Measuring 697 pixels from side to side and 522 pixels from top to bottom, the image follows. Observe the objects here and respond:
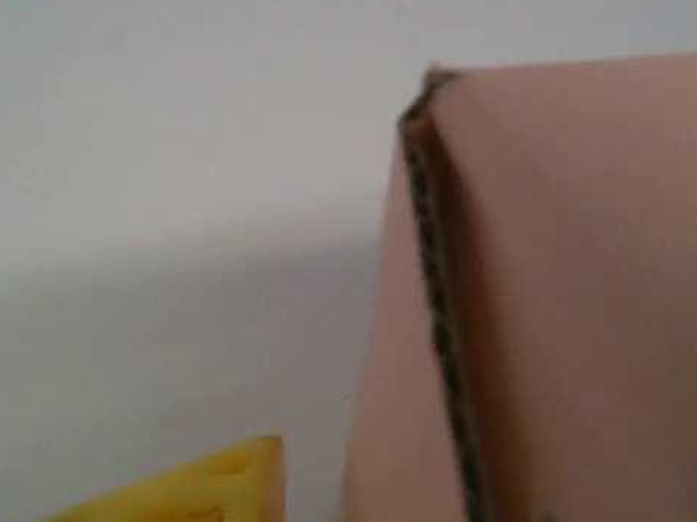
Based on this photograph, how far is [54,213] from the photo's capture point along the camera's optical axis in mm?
172

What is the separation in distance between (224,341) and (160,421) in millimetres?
25

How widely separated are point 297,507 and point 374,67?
16.7 cm

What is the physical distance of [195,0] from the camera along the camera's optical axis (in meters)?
0.26

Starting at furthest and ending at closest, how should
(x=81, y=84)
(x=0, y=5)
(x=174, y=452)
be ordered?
(x=0, y=5)
(x=81, y=84)
(x=174, y=452)

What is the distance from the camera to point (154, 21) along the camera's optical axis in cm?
24.6

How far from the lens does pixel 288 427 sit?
134 mm

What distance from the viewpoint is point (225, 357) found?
14.5 centimetres

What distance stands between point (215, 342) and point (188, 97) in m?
0.11

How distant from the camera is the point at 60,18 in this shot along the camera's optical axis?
0.803 feet

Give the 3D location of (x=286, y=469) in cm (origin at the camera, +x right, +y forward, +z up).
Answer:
(-1.4, 12.8, -4.6)

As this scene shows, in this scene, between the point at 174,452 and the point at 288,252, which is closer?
the point at 174,452

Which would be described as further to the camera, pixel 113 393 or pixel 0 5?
pixel 0 5

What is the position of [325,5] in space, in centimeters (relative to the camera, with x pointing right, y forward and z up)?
(-1.1, 25.9, 11.5)

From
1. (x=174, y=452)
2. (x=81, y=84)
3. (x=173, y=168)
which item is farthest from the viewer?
(x=81, y=84)

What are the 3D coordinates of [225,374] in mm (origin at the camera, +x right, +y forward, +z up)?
(-30, 142, -28)

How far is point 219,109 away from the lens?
0.683 ft

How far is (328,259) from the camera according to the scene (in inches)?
6.55

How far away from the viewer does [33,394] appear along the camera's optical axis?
0.444 feet

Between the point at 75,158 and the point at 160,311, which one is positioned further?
the point at 75,158

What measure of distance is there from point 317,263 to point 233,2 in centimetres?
15.7

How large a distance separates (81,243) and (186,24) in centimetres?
12.5

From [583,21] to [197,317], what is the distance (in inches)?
8.40
